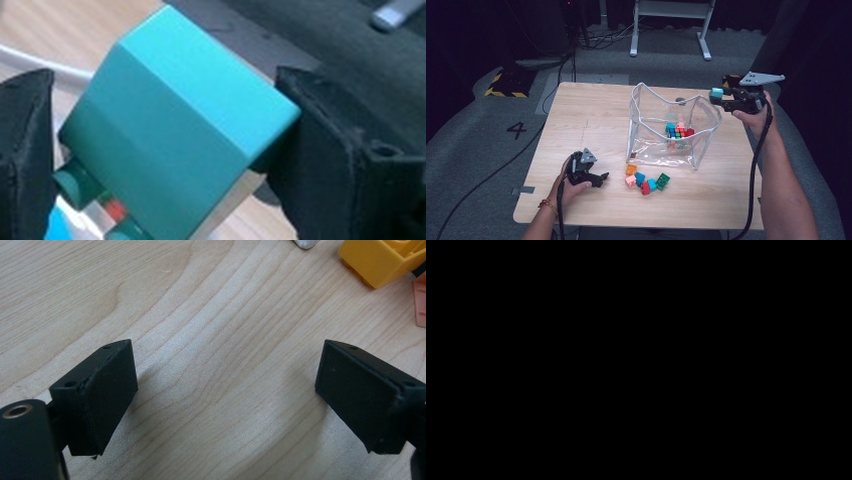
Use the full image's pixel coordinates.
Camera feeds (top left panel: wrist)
| farther of the teal block near (172, 128) and the point at (138, 16) | The point at (138, 16) |
| the point at (175, 150) depth | 9 cm |
| the point at (143, 108) distance from lens | 9 cm |
| nearest pick (the point at (412, 3), the point at (214, 172)) | The point at (214, 172) |
| range to the point at (380, 204) | 8 cm |
| estimated depth of the point at (103, 182) | 9 cm |
